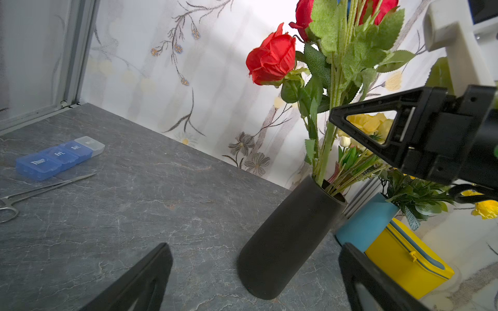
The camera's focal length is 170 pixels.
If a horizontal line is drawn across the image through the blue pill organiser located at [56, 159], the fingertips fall below it.
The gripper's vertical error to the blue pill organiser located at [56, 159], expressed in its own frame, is 0.042 metres down.
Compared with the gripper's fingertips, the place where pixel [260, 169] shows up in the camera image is higher.
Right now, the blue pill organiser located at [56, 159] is 0.356 metres from the gripper tips.
